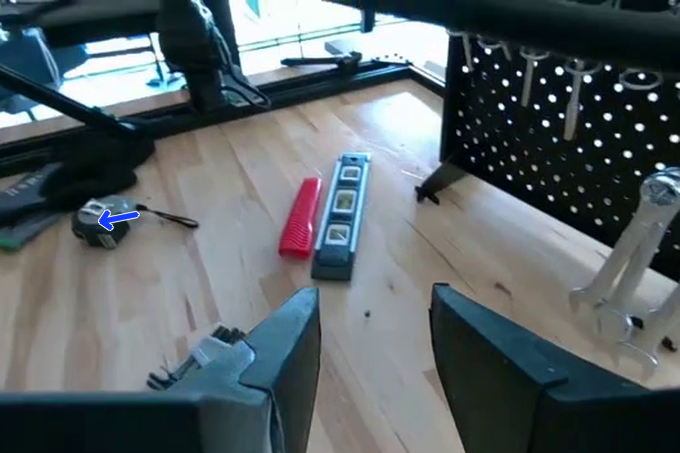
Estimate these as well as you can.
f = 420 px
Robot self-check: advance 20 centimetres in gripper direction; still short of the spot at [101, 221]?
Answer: yes
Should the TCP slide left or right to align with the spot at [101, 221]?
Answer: left
